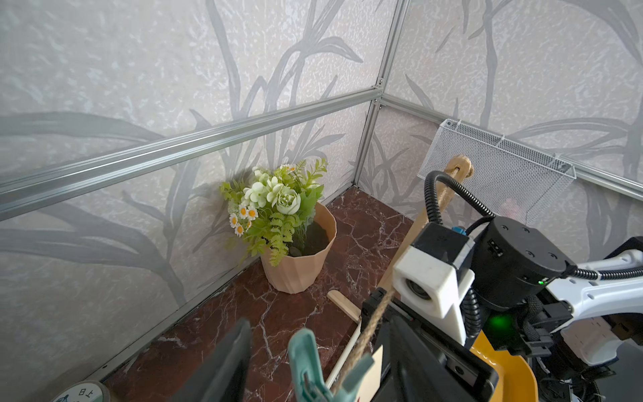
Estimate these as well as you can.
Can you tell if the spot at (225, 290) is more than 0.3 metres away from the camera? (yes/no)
yes
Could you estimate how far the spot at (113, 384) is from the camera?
0.429 metres
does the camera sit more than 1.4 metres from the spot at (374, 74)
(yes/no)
no
